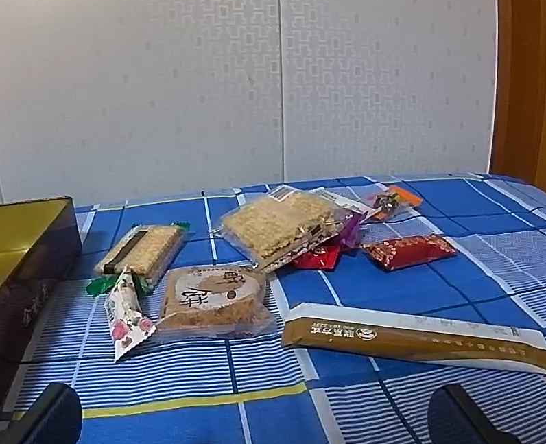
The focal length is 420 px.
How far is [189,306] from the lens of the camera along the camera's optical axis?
0.800ft

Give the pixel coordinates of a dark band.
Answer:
[126,249]

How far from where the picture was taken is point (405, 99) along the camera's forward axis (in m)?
0.575

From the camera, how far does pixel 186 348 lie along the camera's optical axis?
239 millimetres

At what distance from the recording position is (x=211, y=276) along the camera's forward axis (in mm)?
281

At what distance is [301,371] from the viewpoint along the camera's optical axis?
0.220m

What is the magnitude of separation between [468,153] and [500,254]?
33.8 cm

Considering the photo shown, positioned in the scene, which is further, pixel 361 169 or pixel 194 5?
pixel 361 169

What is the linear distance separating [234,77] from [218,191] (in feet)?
0.488

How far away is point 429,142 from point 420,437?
20.43 inches

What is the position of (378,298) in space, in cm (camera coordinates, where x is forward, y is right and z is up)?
(28.7, 7.4, -5.3)

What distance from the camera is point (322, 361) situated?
22.7 cm

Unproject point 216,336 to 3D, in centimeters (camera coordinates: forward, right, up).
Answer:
(24.7, -3.4, -6.9)

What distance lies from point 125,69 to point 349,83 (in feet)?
0.963

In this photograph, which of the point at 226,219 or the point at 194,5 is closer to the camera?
the point at 226,219

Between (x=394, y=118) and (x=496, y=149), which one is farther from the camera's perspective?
(x=496, y=149)

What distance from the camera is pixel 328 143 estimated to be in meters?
0.575

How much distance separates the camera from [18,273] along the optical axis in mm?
232
